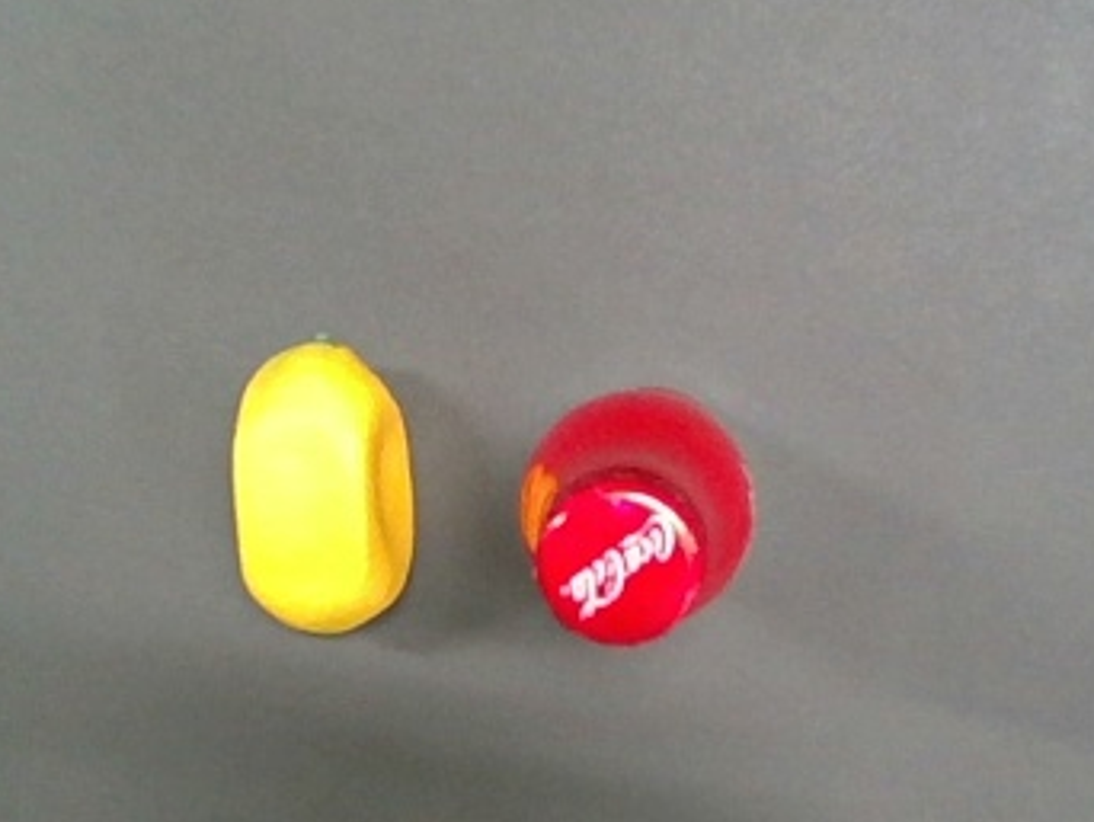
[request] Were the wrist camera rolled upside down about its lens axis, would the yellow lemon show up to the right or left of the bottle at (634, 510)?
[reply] Right.
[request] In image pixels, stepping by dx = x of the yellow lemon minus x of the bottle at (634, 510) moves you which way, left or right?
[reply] Left.
